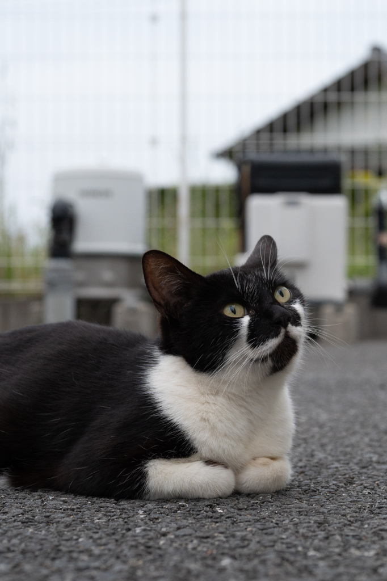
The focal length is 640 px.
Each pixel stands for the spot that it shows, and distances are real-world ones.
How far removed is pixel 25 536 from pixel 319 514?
0.63 m

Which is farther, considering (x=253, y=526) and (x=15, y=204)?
(x=15, y=204)

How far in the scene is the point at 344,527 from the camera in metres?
1.32

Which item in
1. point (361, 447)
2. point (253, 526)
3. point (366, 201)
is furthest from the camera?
point (366, 201)

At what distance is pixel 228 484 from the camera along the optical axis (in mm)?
1521

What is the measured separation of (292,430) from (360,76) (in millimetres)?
5218

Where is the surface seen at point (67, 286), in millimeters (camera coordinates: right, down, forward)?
(-980, -29, 4977)

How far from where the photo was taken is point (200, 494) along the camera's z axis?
1.51 meters

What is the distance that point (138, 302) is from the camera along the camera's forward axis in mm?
5461

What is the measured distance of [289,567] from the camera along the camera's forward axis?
3.59 ft

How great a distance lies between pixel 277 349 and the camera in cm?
155

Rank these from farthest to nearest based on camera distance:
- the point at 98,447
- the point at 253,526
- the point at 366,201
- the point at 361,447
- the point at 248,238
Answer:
the point at 366,201 > the point at 248,238 > the point at 361,447 > the point at 98,447 > the point at 253,526

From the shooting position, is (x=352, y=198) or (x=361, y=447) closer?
(x=361, y=447)

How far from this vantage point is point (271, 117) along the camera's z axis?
240 inches

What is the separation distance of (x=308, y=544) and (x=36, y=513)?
0.61 meters

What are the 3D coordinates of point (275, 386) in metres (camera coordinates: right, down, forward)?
(0.21, 0.25, 1.65)

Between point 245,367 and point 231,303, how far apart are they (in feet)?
0.53

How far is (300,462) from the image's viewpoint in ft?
6.71

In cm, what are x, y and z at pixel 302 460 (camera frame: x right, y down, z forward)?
(35, 55, 207)

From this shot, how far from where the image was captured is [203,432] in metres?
1.56

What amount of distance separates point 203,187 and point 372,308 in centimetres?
203

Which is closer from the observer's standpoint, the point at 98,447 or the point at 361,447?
the point at 98,447

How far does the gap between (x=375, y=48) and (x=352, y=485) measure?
5571mm
